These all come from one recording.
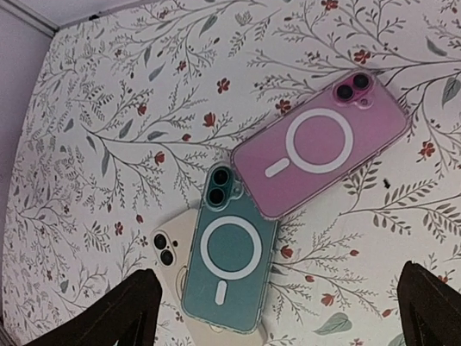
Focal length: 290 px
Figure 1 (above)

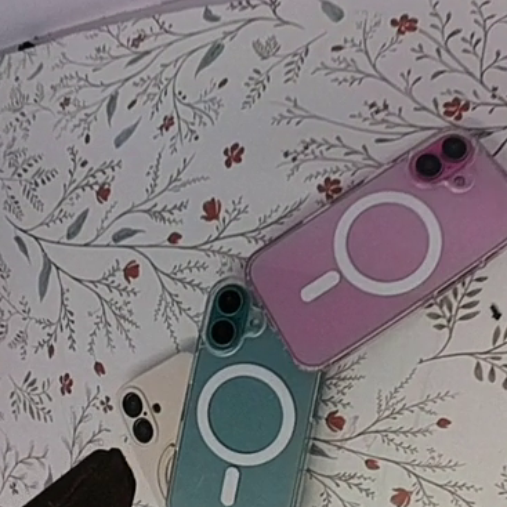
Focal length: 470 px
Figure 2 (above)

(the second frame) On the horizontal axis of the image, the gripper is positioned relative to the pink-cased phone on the left.
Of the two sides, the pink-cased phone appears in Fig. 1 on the right.
